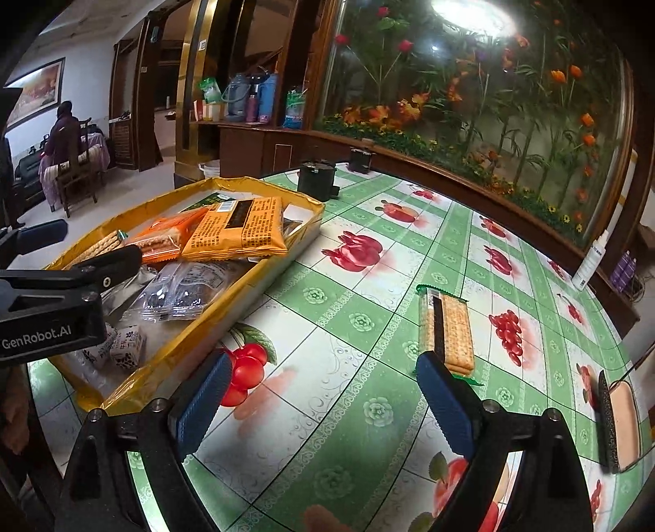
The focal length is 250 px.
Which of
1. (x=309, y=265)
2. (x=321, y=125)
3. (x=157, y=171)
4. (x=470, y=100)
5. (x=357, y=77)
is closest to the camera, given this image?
(x=309, y=265)

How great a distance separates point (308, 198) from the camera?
288 mm

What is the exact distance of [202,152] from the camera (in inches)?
67.09

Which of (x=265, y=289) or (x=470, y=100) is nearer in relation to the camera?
(x=265, y=289)

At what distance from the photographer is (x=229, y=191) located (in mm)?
322

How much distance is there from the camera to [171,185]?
2.177 m

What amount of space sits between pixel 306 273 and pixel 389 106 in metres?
1.265

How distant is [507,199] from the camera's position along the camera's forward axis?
974mm

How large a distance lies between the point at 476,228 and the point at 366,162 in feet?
1.034

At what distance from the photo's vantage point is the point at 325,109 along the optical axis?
1239 mm

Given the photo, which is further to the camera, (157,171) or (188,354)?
(157,171)

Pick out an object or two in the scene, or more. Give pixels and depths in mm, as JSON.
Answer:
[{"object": "worktop", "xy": [369, 287], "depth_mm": 251}]

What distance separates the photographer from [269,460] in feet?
0.380

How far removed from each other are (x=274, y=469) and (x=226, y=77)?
232.4cm

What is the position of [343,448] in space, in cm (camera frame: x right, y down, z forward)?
(1.2, 10.1, 12.9)

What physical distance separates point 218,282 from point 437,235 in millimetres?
350

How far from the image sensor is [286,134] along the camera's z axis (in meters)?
1.294

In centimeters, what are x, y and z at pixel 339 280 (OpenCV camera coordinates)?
(1.7, -0.3, 25.3)
